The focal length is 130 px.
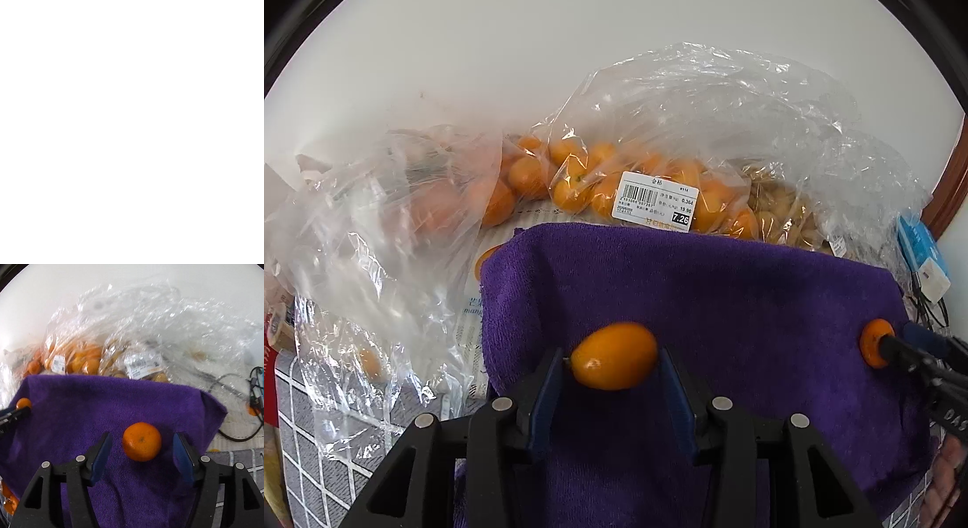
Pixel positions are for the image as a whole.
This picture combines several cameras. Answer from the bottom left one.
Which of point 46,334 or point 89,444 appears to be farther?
point 46,334

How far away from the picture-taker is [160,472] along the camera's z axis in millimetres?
113

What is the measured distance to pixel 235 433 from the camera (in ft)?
0.411

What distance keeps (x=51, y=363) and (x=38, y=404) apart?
0.098 metres

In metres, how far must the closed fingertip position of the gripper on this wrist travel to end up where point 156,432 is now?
0.017

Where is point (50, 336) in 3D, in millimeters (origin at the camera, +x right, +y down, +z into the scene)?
(-195, -143, 228)

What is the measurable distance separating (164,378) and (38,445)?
8.49 inches

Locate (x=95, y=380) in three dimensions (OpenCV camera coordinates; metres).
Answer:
(-0.049, -0.021, 0.165)

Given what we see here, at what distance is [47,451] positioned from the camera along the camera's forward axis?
13.8cm

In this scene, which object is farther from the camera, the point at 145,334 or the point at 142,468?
the point at 145,334

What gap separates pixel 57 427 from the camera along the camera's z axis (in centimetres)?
16.1

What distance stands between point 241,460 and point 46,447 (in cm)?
27.2

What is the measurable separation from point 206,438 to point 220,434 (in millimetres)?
27

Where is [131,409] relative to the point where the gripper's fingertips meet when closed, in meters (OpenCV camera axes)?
(-0.013, -0.026, 0.035)

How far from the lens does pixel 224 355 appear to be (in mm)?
166

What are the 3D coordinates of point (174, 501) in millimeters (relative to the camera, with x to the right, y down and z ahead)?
(40, 106, 88)

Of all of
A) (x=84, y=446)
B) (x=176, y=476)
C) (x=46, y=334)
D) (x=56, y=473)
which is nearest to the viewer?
(x=56, y=473)

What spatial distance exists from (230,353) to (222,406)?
0.105m

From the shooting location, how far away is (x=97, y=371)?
8.48 inches

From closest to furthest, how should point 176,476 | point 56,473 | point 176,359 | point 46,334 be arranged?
point 56,473
point 176,476
point 176,359
point 46,334

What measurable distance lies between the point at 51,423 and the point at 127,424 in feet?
0.410

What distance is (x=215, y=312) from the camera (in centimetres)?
11.8

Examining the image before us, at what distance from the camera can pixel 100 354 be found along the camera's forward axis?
224 millimetres

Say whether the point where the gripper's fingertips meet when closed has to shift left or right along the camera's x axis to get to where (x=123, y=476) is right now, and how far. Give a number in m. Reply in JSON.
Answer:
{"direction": "left", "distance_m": 0.022}

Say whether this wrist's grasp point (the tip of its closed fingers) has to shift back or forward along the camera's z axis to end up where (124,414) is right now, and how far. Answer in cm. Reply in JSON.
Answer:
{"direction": "forward", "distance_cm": 3.4}

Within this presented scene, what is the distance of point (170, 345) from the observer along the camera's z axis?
175mm

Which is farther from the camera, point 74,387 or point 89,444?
point 74,387
